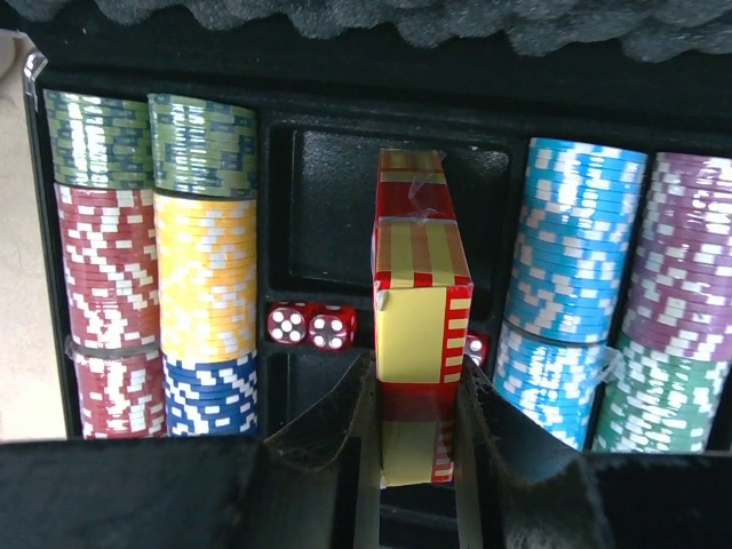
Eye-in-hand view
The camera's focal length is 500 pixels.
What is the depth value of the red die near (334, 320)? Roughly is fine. Close to 0.21 m.
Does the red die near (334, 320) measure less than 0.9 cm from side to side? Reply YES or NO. NO.
